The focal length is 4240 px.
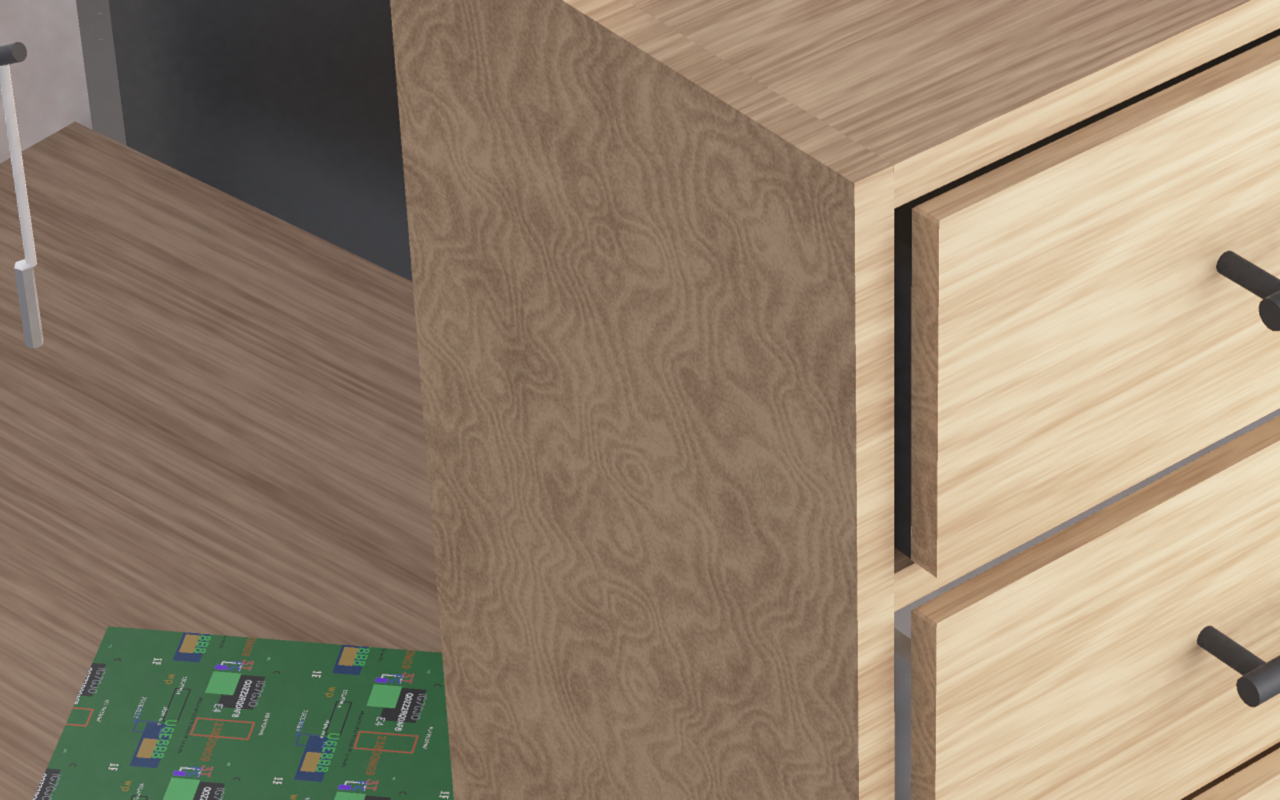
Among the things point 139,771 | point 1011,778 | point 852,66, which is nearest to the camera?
point 852,66

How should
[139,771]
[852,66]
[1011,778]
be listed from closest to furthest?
[852,66] < [1011,778] < [139,771]

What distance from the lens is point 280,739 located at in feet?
6.344

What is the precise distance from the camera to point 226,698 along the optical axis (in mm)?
1959

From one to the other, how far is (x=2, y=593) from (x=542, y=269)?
0.755 meters

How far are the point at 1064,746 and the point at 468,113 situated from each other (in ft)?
0.924

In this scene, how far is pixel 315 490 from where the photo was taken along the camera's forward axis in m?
2.118

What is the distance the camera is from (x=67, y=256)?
7.549 ft

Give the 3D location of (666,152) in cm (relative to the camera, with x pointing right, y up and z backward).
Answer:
(0.8, 7.5, -128.1)

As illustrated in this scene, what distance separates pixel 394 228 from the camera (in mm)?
2347

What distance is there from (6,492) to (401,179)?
318 millimetres

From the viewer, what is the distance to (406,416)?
2168mm

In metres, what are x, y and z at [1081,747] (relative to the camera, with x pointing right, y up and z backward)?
(0.144, -0.113, -1.382)

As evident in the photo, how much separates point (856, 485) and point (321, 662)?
2.458 feet

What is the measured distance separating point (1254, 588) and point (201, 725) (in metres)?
0.681

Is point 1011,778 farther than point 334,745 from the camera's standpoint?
No

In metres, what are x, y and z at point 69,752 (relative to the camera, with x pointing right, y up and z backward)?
(-0.260, -0.161, -1.931)

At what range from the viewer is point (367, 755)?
1922 mm

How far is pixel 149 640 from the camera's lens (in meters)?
1.996

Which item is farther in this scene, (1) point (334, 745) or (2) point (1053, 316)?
(1) point (334, 745)

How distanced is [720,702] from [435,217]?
0.188 metres

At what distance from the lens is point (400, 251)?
2353 millimetres
